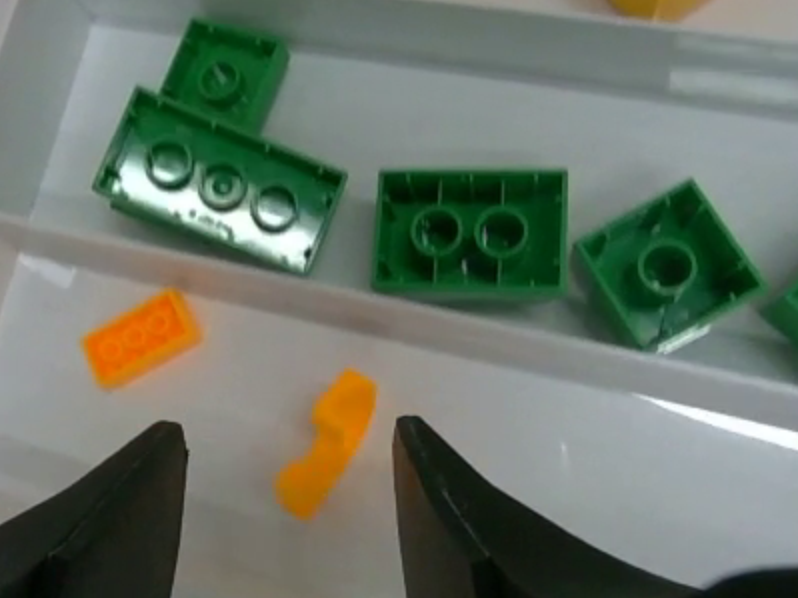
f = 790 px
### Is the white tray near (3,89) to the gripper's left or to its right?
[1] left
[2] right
[1] left

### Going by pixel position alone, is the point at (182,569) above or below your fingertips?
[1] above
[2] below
[2] below

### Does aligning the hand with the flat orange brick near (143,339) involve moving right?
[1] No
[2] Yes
[1] No

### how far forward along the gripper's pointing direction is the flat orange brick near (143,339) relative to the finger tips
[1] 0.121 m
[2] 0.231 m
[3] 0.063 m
[3] 0.063 m

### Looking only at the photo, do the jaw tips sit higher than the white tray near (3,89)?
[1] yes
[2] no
[2] no

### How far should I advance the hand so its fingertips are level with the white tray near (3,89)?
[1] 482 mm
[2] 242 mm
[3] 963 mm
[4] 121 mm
[4] 121 mm

